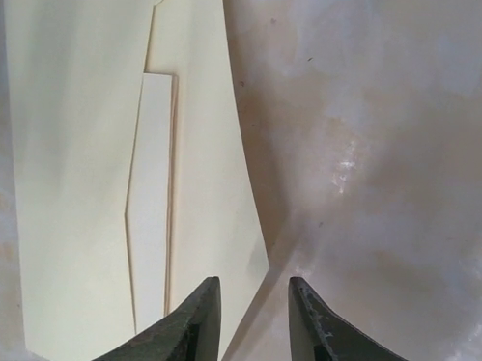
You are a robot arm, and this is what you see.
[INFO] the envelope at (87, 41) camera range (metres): 0.197
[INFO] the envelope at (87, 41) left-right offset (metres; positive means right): -0.081
